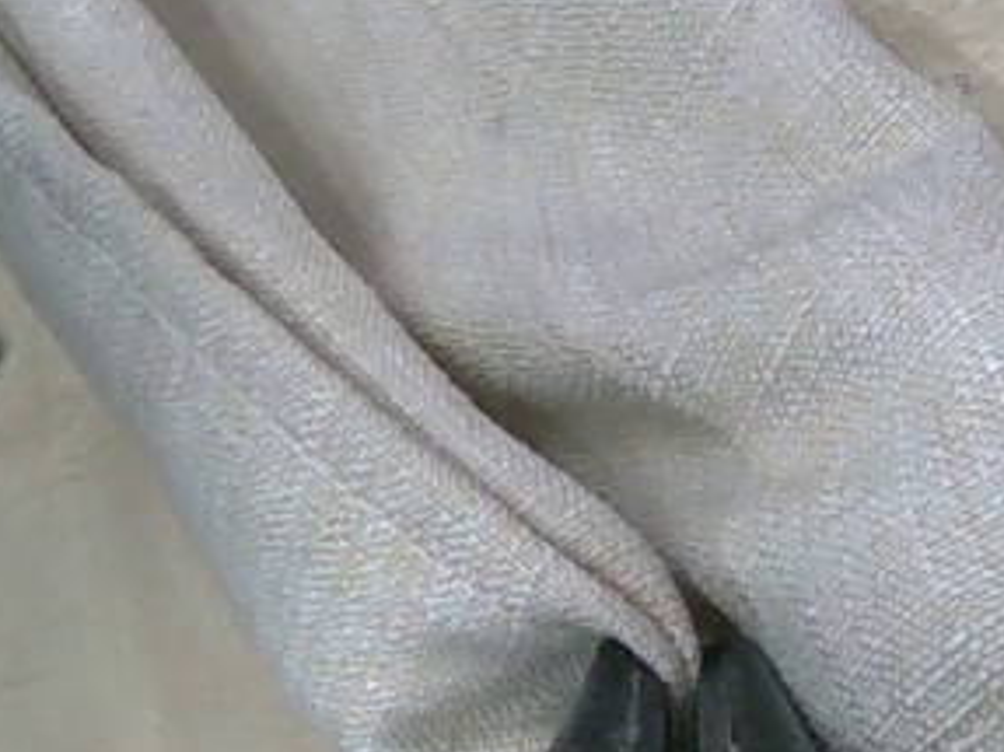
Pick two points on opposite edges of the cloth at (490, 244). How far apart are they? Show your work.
Actual span: about 8.4 cm
Edges: (160, 464), (842, 11)
Apparent span = sqrt((842 - 160)^2 + (464 - 11)^2) = 819 px
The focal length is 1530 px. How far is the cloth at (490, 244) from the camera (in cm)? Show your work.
Depth = focal length * actual span / apparent span = 1530 * 8.4 / 819 = 15.7 cm
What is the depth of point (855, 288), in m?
0.14
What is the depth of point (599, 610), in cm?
13.6
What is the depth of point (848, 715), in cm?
13.1
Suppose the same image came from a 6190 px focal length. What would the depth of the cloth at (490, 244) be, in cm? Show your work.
Depth = focal length * actual span / apparent span = 6190 * 8.4 / 819 = 63.5 cm
